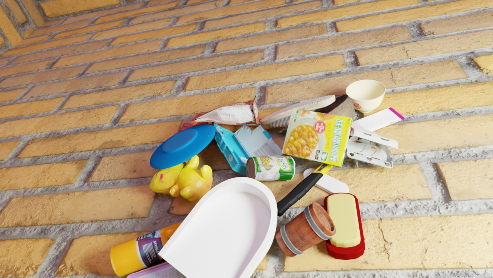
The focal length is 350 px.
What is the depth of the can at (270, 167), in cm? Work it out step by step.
Edges: (245, 169), (295, 167)
Real span across the view ≈ 13.4 cm
Apparent span = √((295 - 245)² + (169 - 167)²) = 50 px
Distance from the camera = focal length · real span / apparent span = 350 · 13.4 / 50 = 93.8 cm
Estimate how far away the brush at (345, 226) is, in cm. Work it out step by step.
Edges: (342, 193), (346, 259)
Real span across the view ≈ 15.5 cm
Apparent span = √((346 - 342)² + (259 - 193)²) = 66 px
Distance from the camera = focal length · real span / apparent span = 350 · 15.5 / 66 = 82.2 cm
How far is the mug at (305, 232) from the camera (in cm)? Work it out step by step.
Edges: (282, 250), (328, 214)
Real span across the view ≈ 13.2 cm
Apparent span = √((328 - 282)² + (250 - 214)²) = 58 px
Distance from the camera = focal length · real span / apparent span = 350 · 13.2 / 58 = 79.7 cm
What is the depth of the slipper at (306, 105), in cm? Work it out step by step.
Edges: (262, 125), (332, 95)
Real span across the view ≈ 24.1 cm
Apparent span = √((332 - 262)² + (125 - 95)²) = 76 px
Distance from the camera = focal length · real span / apparent span = 350 · 24.1 / 76 = 111.0 cm
